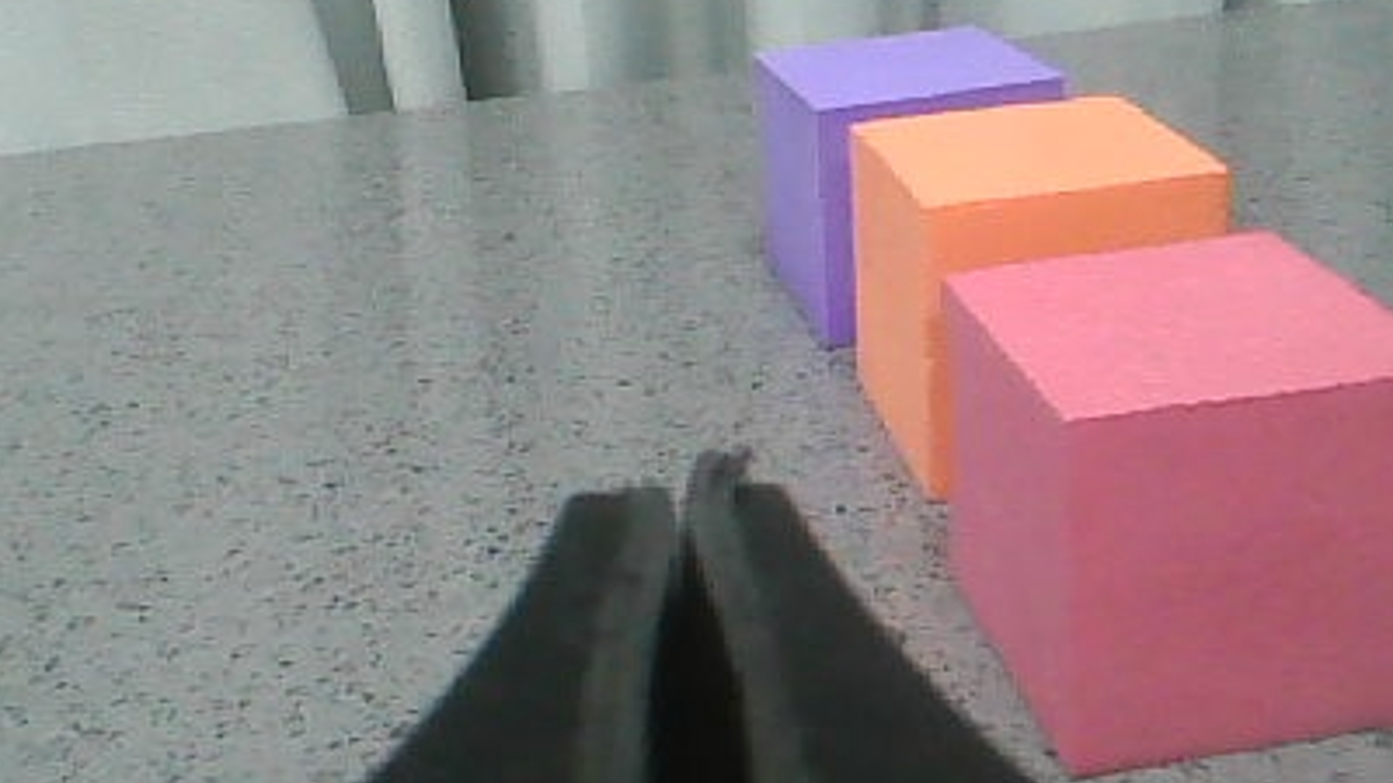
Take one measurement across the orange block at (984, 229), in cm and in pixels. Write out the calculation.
Physical size ≈ 7.7 cm
Endpoints: (856, 350), (1123, 100)
Size in pixels = √((1123 - 856)² + (350 - 100)²) = 366 px
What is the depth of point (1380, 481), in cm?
24.1
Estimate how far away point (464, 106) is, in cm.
63.7
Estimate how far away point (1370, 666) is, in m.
0.250
